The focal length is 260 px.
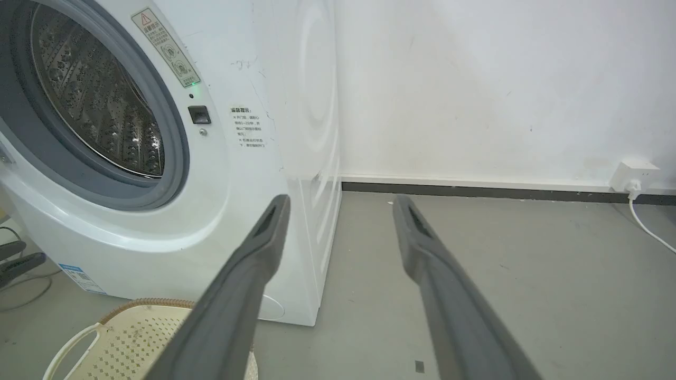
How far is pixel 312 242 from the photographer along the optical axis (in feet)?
1.60

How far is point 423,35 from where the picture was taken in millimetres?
644

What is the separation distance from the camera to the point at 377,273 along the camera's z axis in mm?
677

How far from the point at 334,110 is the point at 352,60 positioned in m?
0.15

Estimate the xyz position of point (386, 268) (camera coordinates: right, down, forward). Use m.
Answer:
(0.136, 0.215, 0.687)

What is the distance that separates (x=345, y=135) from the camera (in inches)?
32.79

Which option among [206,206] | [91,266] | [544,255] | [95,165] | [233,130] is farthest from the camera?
[544,255]

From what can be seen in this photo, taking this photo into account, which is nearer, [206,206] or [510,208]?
[206,206]

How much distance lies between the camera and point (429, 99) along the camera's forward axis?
729 millimetres

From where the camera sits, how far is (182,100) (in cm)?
30.2

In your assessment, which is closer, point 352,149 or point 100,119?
point 100,119

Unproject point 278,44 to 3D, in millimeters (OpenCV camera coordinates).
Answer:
(-62, -155, 278)

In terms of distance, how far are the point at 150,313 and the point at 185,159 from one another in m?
0.34

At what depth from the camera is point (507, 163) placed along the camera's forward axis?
0.80 m

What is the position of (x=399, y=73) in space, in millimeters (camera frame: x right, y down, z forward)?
(174, -311, 704)

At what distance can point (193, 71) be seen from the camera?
0.28 m

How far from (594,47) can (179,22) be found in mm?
885

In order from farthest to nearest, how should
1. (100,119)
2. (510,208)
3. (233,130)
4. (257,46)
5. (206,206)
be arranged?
(510,208), (100,119), (206,206), (233,130), (257,46)

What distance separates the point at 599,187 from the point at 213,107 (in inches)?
44.15

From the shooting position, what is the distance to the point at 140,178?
495 millimetres

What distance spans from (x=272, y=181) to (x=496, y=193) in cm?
81.4

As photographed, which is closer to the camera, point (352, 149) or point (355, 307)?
point (355, 307)

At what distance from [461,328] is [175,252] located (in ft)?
1.66
